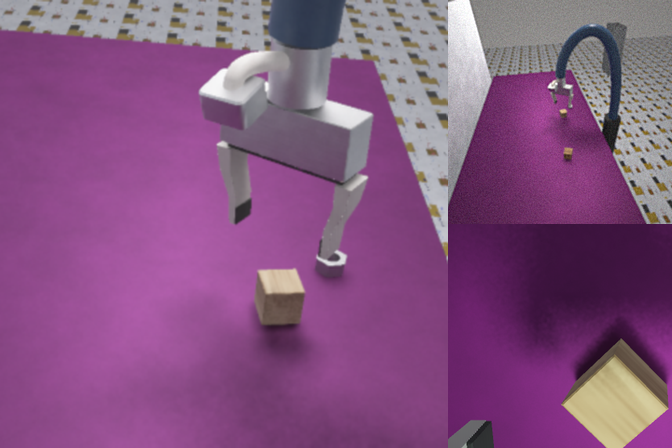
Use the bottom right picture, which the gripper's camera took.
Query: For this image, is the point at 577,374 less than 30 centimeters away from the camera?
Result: yes
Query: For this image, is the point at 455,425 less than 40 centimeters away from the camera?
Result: yes
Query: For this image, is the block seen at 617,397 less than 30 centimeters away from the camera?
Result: yes
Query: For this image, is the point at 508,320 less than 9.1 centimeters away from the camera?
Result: no
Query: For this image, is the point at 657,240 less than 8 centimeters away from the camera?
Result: no
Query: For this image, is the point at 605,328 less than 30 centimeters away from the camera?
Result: yes
